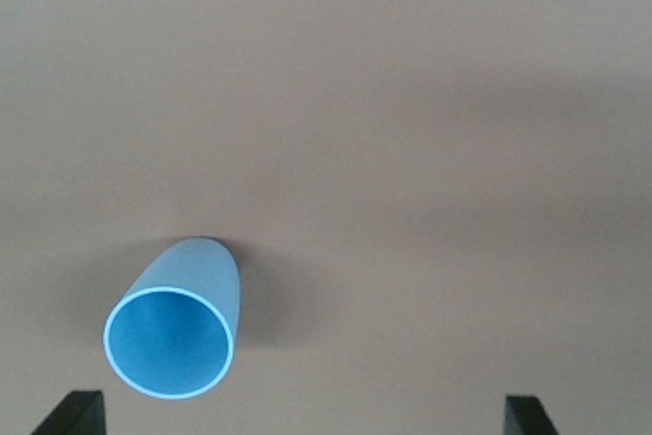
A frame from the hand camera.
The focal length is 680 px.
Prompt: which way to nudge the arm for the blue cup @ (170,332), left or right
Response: left

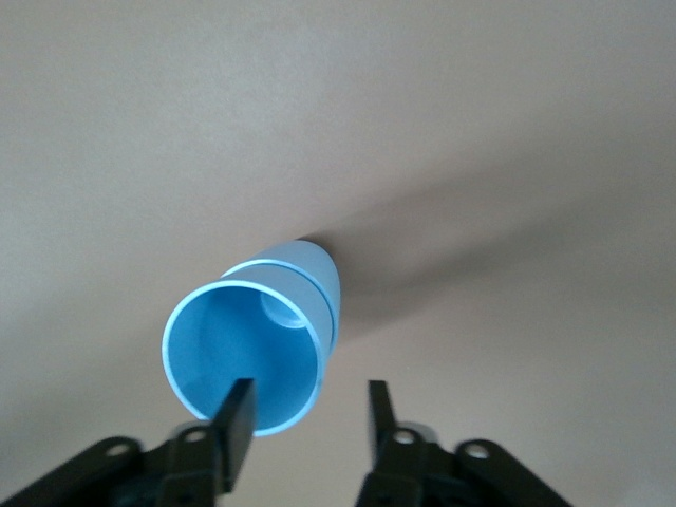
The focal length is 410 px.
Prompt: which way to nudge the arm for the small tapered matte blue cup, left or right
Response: left

